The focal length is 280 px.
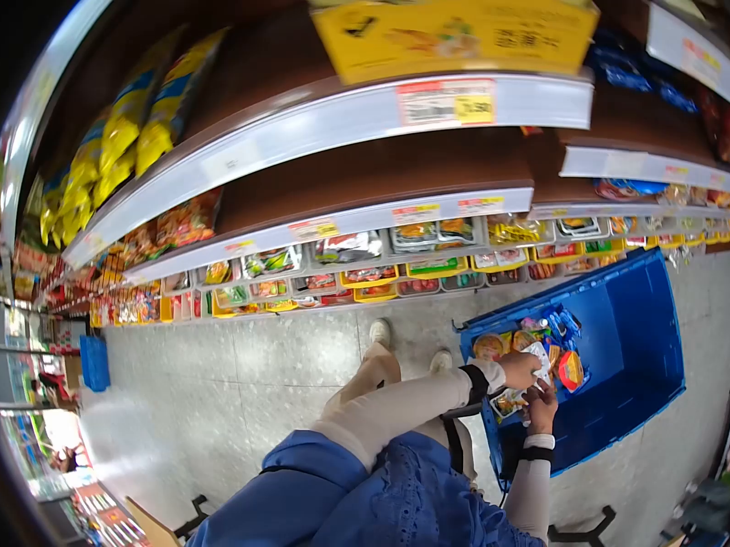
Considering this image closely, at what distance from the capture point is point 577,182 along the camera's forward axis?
1.145 ft

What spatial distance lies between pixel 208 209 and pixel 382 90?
0.369m

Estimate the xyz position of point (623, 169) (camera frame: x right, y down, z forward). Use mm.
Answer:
(311, -136, 215)

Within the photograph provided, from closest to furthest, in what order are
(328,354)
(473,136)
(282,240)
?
(473,136)
(282,240)
(328,354)

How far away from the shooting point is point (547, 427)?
14.70 inches

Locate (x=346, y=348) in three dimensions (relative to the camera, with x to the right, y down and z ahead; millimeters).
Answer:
(-96, 358, 1313)

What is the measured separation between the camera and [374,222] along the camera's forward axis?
388 mm

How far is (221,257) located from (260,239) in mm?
102

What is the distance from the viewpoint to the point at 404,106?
0.574ft

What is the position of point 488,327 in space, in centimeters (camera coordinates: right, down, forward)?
(23.6, 10.5, 49.3)

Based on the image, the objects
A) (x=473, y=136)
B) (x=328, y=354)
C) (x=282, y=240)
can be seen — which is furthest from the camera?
(x=328, y=354)

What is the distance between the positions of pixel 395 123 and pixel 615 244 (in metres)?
0.858

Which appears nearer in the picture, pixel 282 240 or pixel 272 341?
pixel 282 240

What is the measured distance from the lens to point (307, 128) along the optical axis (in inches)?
7.60

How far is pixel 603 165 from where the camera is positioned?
0.728 ft

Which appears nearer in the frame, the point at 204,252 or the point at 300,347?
the point at 204,252

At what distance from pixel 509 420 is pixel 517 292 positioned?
0.665 metres

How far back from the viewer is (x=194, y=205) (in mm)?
391

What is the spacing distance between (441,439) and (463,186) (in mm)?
418

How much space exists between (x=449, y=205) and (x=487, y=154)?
4.14 inches

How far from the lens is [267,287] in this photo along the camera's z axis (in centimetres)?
88.6

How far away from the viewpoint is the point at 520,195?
328mm
